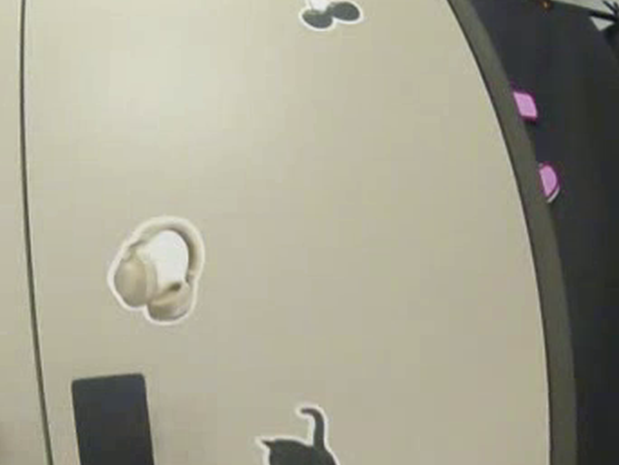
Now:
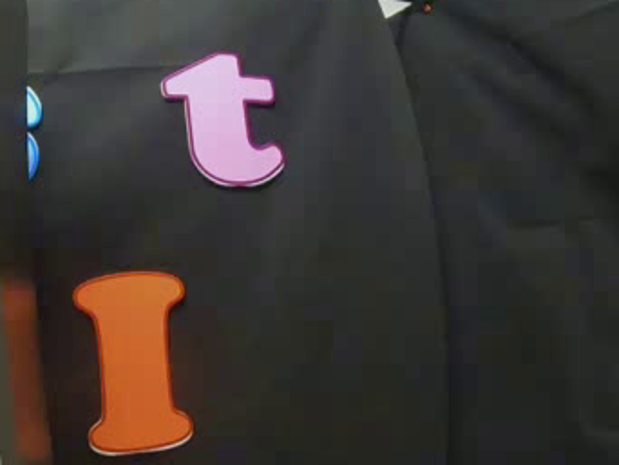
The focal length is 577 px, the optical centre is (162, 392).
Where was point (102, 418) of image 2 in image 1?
hidden
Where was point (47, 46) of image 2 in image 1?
hidden
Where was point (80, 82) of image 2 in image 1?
hidden
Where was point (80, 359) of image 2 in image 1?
hidden
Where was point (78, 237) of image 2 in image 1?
hidden
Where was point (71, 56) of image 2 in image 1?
hidden
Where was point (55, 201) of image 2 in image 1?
hidden
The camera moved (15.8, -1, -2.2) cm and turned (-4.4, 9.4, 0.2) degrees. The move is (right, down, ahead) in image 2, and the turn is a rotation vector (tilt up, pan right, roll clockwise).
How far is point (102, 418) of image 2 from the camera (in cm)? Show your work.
In image 1: hidden, so can't triangulate
Estimated depth ≈ 67.0 cm
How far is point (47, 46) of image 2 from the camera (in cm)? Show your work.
In image 1: hidden, so can't triangulate
Estimated depth ≈ 58.1 cm
